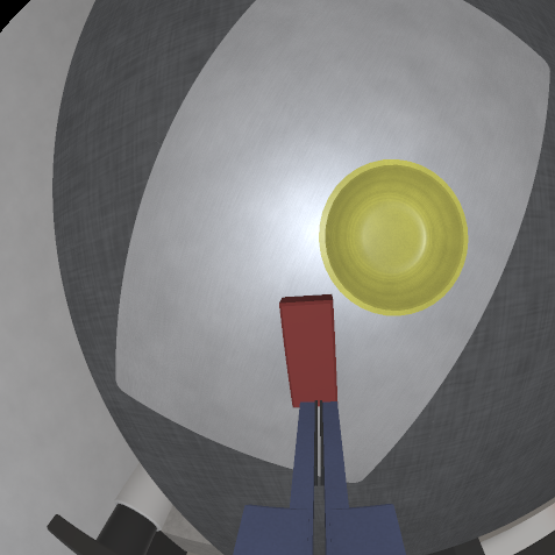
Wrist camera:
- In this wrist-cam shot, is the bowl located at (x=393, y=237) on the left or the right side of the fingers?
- Right.
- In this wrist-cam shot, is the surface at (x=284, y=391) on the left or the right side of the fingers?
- Left.
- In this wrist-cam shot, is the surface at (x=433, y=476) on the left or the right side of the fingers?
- Right.
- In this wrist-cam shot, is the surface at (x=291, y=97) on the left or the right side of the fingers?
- Left.
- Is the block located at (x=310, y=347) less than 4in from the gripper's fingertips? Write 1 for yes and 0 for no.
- 1
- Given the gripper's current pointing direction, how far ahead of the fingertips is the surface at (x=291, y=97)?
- 6.0cm.
